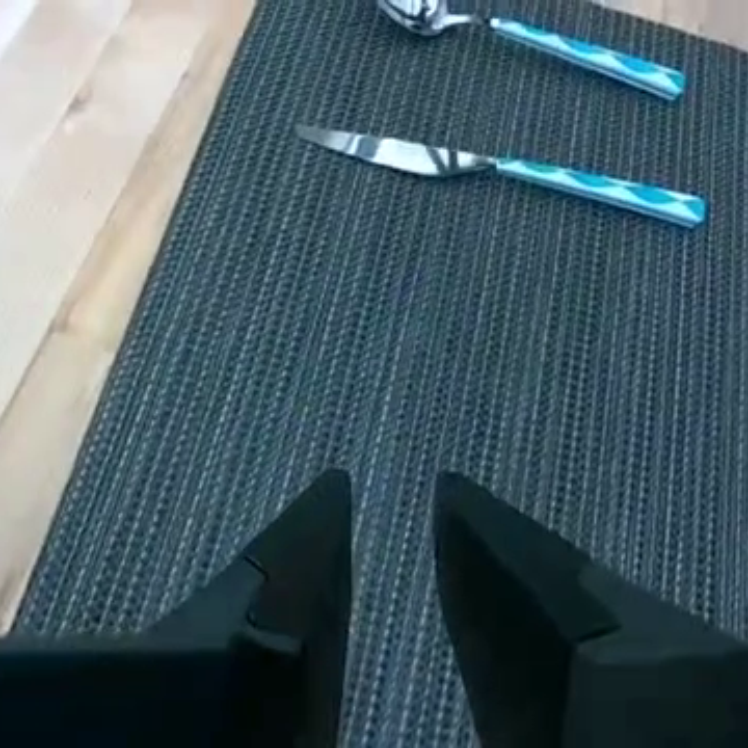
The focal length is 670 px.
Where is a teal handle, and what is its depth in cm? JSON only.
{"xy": [674, 206], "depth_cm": 38.4}
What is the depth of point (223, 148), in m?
0.363
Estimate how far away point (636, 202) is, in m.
0.381
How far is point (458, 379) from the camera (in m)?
0.337
